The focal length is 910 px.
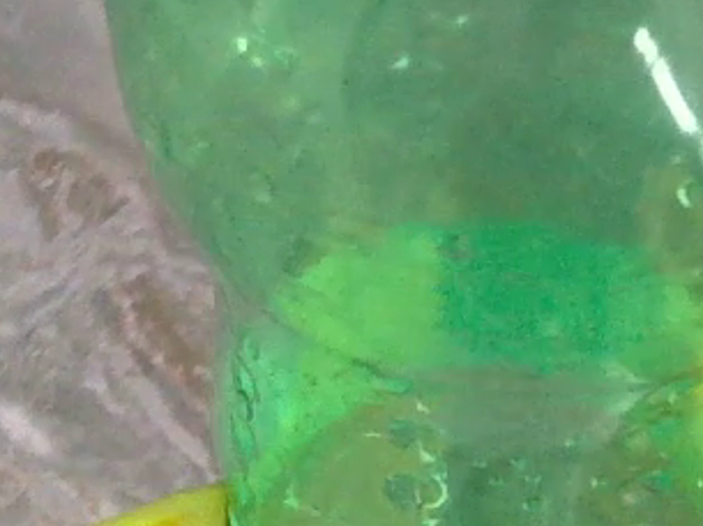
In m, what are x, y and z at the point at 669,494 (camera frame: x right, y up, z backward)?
(0.025, -0.018, -0.070)

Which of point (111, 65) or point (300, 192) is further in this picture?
point (111, 65)

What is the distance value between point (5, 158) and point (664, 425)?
441 mm

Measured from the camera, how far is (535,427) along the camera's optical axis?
0.211 ft

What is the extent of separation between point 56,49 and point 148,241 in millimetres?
111

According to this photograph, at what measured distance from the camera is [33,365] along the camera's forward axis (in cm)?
44.2

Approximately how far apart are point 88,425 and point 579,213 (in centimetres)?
42.4

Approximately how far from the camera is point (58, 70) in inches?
19.30

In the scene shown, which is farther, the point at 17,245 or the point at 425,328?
the point at 17,245

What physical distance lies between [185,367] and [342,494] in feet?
1.391

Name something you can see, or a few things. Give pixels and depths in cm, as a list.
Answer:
- green bottle (515, 107): 5.3 cm

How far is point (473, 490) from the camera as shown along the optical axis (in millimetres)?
68

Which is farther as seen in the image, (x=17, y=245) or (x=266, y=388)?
(x=17, y=245)

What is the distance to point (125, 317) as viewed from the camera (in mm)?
475

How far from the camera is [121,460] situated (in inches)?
17.87

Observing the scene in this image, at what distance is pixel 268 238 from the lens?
64 mm

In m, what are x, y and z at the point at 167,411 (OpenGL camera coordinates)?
(-0.090, -0.074, -0.475)

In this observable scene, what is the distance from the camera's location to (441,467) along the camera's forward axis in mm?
68
